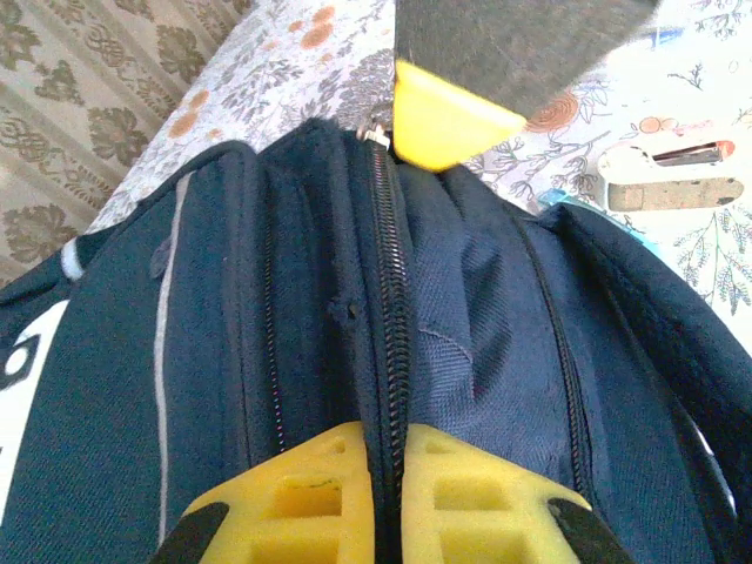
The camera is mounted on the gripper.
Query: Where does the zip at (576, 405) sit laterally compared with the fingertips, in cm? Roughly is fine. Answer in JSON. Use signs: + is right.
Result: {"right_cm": 5}
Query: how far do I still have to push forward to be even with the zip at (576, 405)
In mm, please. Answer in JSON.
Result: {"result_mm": 26}
